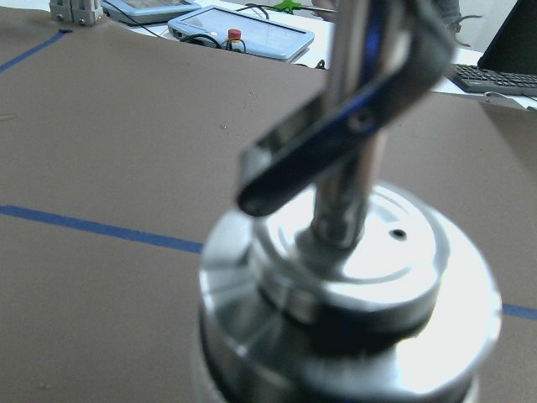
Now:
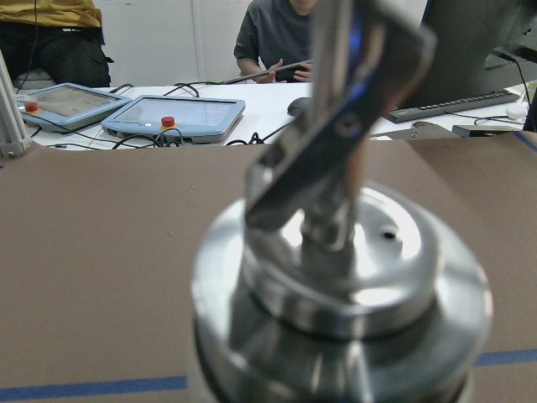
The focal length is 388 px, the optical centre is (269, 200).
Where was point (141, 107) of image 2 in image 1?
[209, 16]
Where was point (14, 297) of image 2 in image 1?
[69, 144]
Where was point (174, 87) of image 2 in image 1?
[245, 6]
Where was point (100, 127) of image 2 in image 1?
[166, 27]
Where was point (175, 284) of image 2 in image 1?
[222, 170]
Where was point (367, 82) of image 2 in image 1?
on the gripper
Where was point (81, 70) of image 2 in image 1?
out of view
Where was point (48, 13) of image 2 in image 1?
out of view
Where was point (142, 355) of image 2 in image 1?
[181, 220]
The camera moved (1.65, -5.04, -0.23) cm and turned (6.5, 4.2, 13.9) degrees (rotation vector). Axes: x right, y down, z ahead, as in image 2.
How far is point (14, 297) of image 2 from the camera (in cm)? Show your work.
In image 1: (69, 144)
Lens distortion: small
Without the rotation = (69, 144) rotated by (-6.5, -4.2, -13.9) degrees = (30, 242)
Disparity in y = 242 - 297 = -55 px
Pixels from centre = 242 - 200 = 42 px
Depth = (focal length * move down - pixels from centre * move ahead) / disparity = (388 * (-5.04) - 42 * (-0.23)) / (-55) = (-1955.52 - (-9.66)) / (-55) = -1945.86 / (-55) = 35.4 cm
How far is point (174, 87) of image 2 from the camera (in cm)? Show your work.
In image 1: (245, 6)
Lens distortion: small
Without the rotation = (245, 6) rotated by (-6.5, -4.2, -13.9) degrees = (179, 70)
Disparity in y = 70 - 87 = -17 px
Pixels from centre = 70 - 200 = -130 px
Depth = (focal length * move down - pixels from centre * move ahead) / disparity = (388 * (-5.04) - (-130) * (-0.23)) / (-17) = (-1955.52 - 29.9) / (-17) = -1985.42 / (-17) = 116.8 cm
